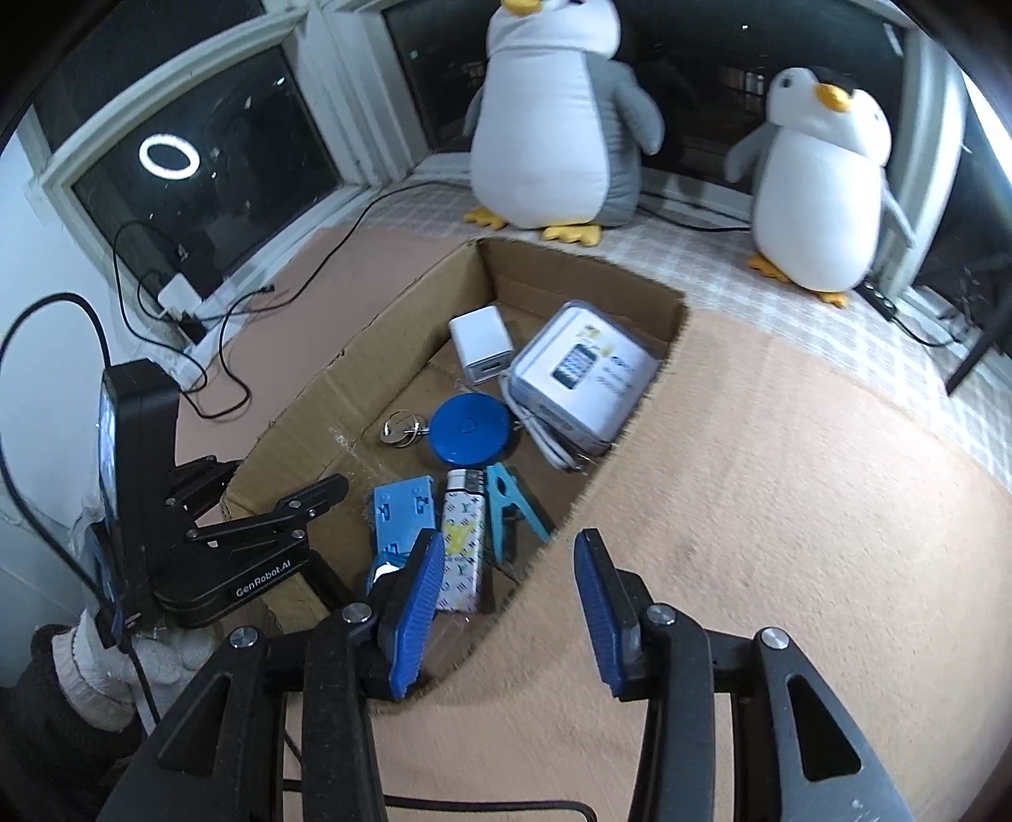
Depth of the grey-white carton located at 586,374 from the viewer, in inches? I'd say 8.0 inches.
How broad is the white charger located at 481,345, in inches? About 1.4 inches.
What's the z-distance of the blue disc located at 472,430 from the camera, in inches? It's about 9.1 inches away.
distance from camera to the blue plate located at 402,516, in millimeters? Its depth is about 214 millimeters.
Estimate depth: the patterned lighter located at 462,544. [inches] 7.7 inches.
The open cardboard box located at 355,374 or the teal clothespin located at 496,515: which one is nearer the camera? Going with the teal clothespin.
